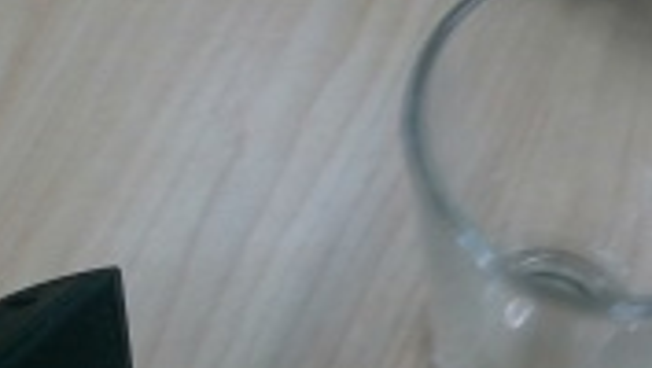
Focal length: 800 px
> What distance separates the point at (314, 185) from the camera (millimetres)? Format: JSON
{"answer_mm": 240}
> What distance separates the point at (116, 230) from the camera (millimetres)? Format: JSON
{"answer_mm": 242}
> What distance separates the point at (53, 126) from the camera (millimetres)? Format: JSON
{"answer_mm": 263}
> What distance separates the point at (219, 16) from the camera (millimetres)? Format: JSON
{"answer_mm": 276}
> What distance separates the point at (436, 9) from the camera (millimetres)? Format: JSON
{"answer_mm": 267}
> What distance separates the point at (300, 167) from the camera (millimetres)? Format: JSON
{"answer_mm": 244}
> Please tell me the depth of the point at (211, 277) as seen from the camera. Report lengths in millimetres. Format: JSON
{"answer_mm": 230}
